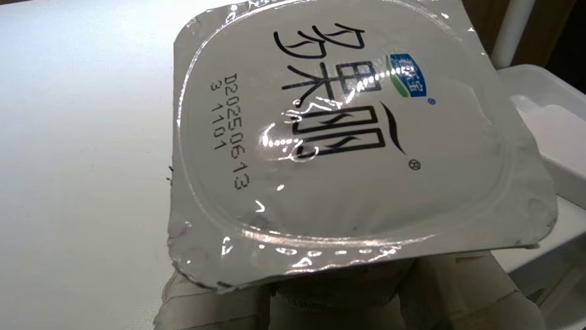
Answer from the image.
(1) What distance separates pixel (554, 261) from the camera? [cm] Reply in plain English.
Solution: Measured from the camera, pixel (554, 261) is 13.2 cm away.
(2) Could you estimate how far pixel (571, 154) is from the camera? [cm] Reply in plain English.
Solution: Pixel (571, 154) is at a depth of 13.7 cm.
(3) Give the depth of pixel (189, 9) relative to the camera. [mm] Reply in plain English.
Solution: Pixel (189, 9) is at a depth of 277 mm.
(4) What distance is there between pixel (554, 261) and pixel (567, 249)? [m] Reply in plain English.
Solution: The estimated distance from pixel (567, 249) to pixel (554, 261) is 0.006 m.
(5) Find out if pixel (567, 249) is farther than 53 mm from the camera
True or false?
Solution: True
